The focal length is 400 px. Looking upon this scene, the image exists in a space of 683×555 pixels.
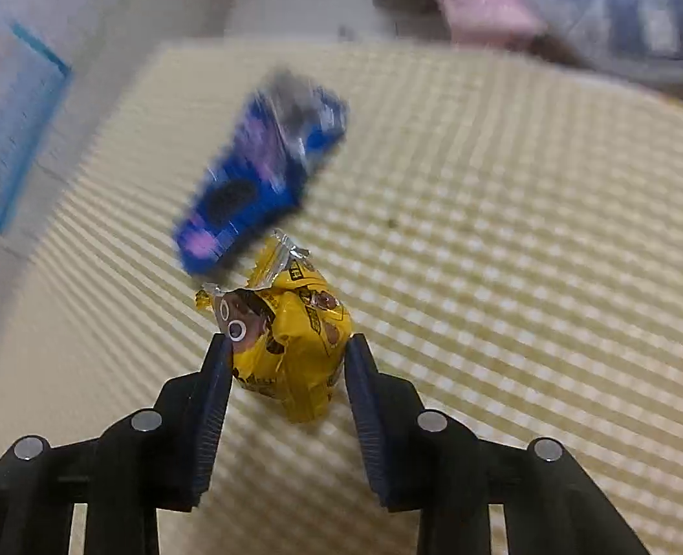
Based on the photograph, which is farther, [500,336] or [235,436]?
[235,436]

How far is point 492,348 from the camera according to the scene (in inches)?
5.99

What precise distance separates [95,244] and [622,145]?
0.352 m

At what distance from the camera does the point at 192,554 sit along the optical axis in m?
0.161

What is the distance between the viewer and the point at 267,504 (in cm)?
16.0

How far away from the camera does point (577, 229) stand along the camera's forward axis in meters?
0.153

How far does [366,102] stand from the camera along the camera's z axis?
0.215m

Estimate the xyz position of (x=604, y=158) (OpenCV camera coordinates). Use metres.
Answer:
(0.129, -0.053, 0.156)

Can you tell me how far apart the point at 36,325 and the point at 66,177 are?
536mm

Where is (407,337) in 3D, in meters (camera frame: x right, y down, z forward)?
(0.028, 0.025, 0.166)

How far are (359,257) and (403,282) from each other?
25 millimetres

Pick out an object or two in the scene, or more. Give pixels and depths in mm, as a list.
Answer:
- yellow wrapper (292, 350): 120 mm
- checked table (544, 266): 154 mm

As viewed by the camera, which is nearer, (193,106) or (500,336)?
(500,336)

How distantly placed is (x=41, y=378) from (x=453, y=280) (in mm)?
303

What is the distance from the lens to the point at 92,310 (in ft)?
0.799

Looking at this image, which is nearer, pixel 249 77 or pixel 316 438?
pixel 316 438

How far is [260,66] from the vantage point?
0.264 m

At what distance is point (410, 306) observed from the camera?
0.559ft
